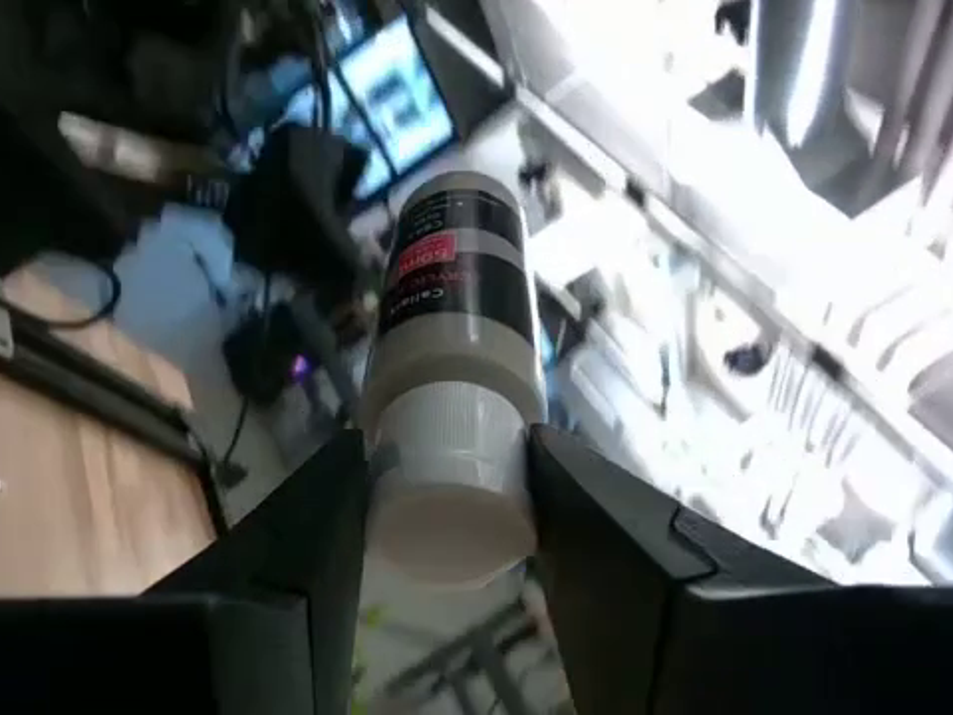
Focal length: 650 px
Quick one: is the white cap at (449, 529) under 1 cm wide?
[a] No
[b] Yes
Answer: [a] No
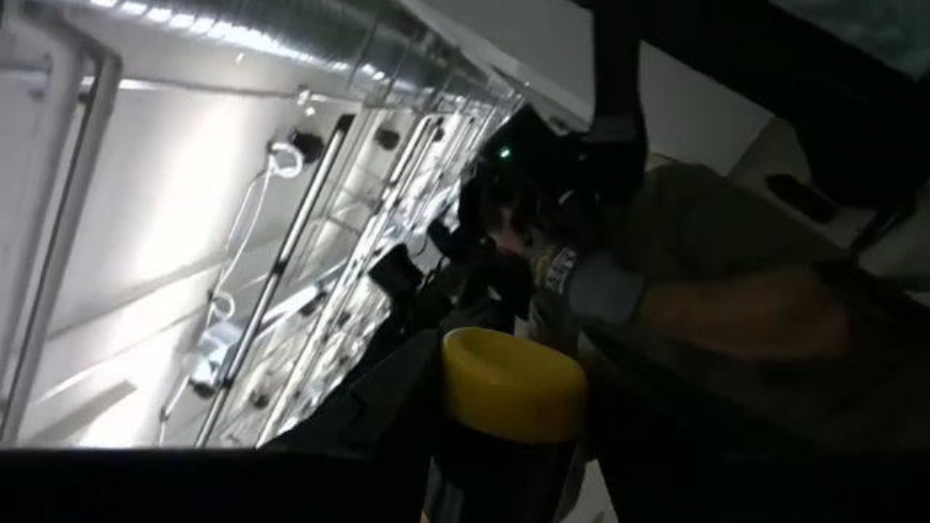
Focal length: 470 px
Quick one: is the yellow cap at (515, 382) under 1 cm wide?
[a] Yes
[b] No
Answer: [b] No
